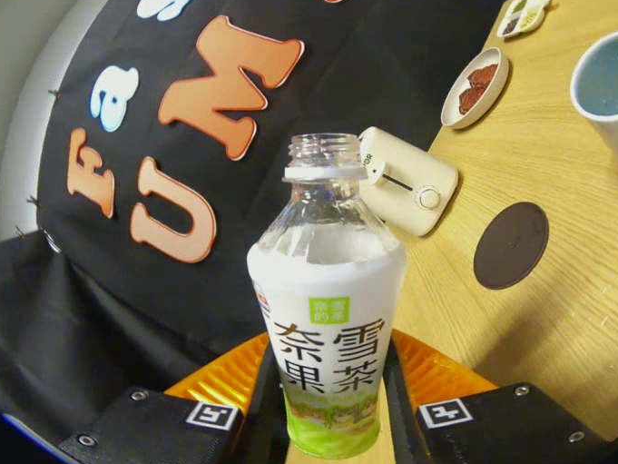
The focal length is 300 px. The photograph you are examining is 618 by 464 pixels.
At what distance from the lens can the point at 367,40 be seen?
535 millimetres

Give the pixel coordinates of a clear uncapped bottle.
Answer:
(328, 298)

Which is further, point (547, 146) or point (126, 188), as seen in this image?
point (126, 188)

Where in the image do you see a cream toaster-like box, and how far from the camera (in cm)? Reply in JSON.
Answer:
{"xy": [407, 181], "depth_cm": 37.7}

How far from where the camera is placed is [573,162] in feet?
0.597

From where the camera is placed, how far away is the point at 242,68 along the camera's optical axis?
0.593 metres

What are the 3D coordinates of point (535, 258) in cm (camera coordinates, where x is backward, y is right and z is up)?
(-19.4, 18.6, -3.0)

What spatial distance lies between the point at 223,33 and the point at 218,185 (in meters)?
0.457

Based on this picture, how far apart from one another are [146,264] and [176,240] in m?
0.178

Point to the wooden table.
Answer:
(597,308)

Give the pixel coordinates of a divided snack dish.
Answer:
[524, 14]

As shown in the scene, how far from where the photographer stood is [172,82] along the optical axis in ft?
2.060

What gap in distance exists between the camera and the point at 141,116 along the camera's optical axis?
675 mm

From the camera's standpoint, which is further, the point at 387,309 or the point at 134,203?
the point at 134,203

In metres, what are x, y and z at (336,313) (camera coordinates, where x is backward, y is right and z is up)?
(-0.091, 0.008, -0.030)

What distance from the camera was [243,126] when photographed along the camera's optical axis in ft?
2.121

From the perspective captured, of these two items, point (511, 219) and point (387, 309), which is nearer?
point (387, 309)

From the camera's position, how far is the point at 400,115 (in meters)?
0.593

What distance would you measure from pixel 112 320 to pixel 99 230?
1.169 ft

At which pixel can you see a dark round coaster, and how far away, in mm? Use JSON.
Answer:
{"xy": [511, 244], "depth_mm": 232}

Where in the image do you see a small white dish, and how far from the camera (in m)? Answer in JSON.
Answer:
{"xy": [475, 90], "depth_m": 0.419}

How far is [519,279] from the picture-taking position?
20.3 centimetres

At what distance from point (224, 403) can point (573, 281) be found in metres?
0.226
